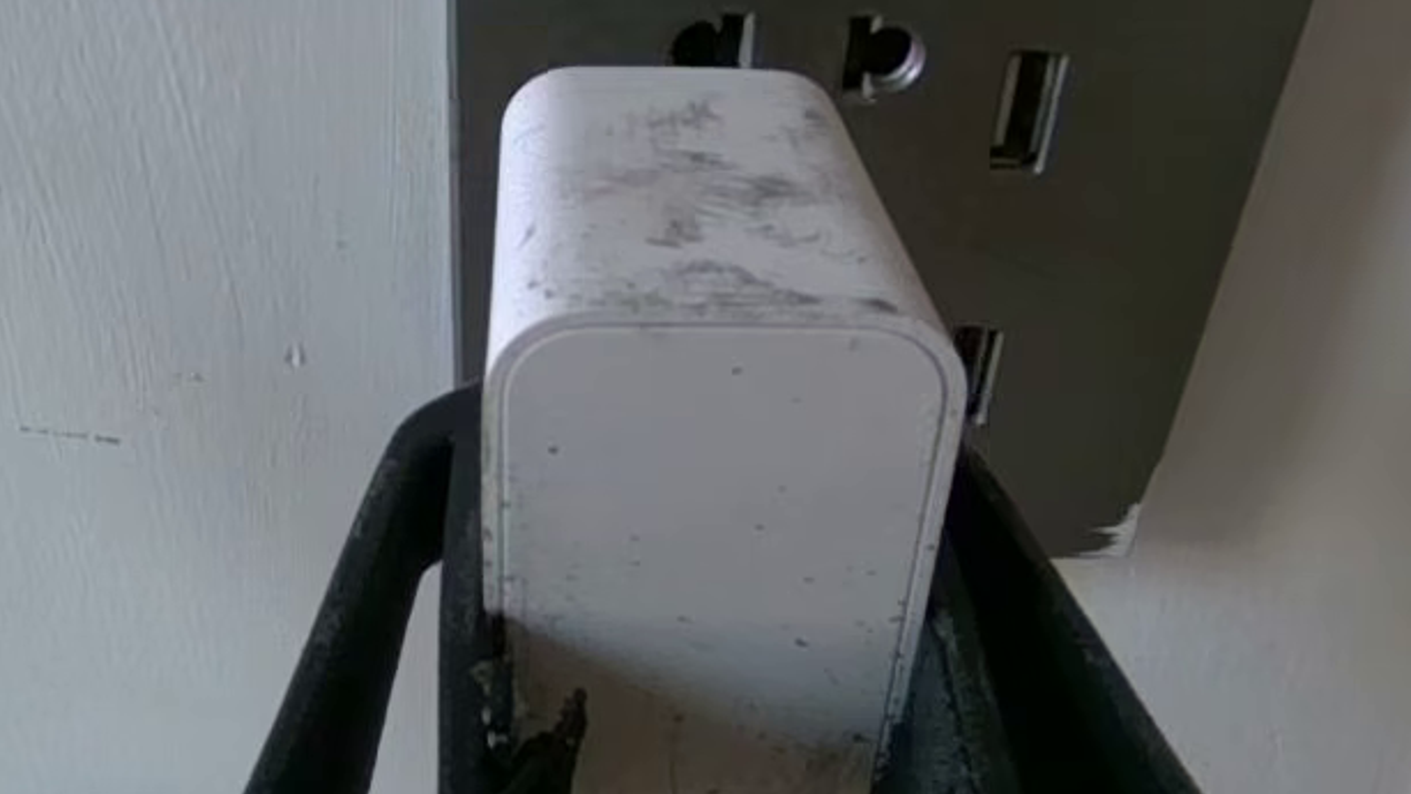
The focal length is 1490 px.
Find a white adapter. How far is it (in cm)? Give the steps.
Position in the image: (726, 385)
Endpoints: (483, 510), (939, 521)
Size in the image = sqrt((939 - 483)**2 + (521 - 510)**2) = 456 px
True size ~ 2.9 cm
Distance from the camera = focal length * true size / size in the image = 1490 * 2.9 / 456 = 9.5 cm
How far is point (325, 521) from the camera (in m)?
0.20
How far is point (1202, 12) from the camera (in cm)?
14.9
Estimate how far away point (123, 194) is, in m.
0.17
